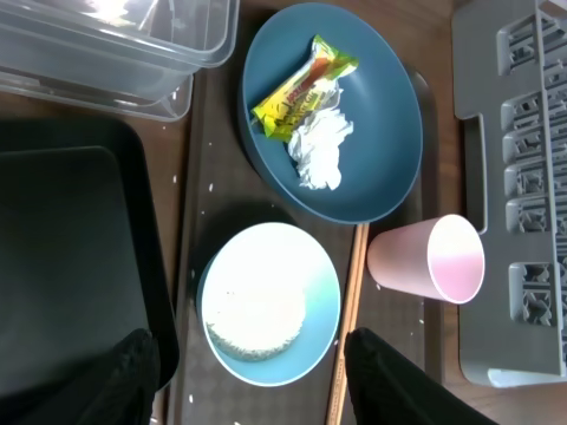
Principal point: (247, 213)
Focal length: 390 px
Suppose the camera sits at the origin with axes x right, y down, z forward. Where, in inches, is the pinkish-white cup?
[5.8, 1.5, 12.5]
